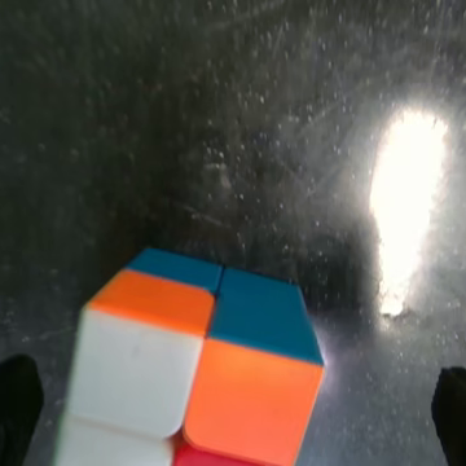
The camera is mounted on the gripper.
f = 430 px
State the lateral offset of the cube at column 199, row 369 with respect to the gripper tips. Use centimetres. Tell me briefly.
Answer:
Looks like 0.8 centimetres left.
